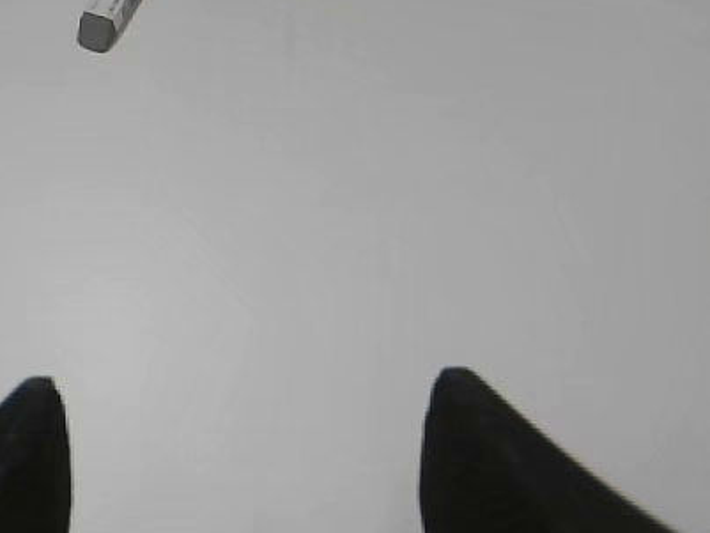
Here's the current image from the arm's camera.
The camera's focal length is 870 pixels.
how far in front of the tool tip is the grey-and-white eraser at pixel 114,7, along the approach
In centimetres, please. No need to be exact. 32 cm.
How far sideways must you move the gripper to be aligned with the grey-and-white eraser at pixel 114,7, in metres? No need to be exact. Left 0.06 m.
